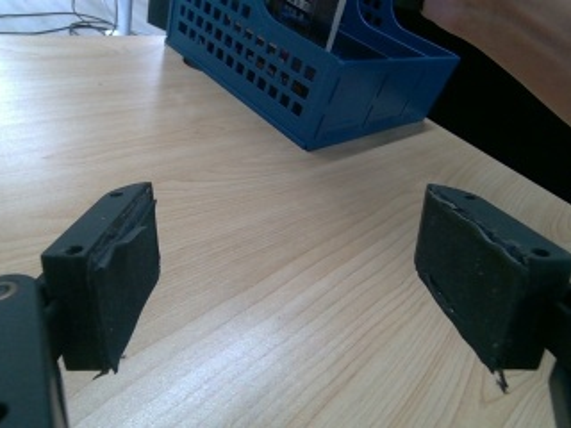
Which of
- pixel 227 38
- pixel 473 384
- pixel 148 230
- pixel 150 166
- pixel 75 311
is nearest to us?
pixel 75 311

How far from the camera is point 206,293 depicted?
216mm

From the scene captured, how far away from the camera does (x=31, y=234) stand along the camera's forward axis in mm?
207

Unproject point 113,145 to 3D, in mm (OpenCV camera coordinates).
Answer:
(-132, -53, 289)

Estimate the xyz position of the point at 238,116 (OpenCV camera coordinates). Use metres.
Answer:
(-0.048, -0.097, 0.386)

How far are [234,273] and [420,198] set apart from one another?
218 mm

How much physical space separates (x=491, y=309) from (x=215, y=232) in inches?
7.64

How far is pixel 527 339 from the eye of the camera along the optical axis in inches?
3.07

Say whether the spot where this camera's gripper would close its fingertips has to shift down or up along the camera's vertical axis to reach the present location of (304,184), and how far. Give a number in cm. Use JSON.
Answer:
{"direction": "up", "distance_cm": 2.7}

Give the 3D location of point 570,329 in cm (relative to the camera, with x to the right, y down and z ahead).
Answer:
(5.0, 2.0, 7.1)

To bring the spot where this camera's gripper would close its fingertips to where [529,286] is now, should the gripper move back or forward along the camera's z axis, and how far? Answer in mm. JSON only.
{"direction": "back", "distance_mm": 38}

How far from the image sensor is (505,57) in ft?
0.98

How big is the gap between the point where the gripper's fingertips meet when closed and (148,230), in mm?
41

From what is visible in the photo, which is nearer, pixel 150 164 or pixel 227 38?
pixel 150 164

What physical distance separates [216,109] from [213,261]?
0.20 metres

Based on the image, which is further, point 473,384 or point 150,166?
point 150,166

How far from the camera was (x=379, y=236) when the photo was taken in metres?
0.31

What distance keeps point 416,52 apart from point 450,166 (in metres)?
0.14

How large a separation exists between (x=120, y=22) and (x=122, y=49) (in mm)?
1850

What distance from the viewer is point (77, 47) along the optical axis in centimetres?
39.5

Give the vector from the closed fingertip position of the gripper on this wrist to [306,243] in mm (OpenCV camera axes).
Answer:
(10, 19, 162)

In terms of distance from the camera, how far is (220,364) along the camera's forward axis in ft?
0.61

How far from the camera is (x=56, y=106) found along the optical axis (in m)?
0.31

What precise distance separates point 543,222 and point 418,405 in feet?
1.00

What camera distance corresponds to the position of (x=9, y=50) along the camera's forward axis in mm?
350

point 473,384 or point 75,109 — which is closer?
point 473,384

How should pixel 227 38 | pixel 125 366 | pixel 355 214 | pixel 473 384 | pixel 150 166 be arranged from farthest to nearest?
pixel 227 38 → pixel 355 214 → pixel 150 166 → pixel 473 384 → pixel 125 366
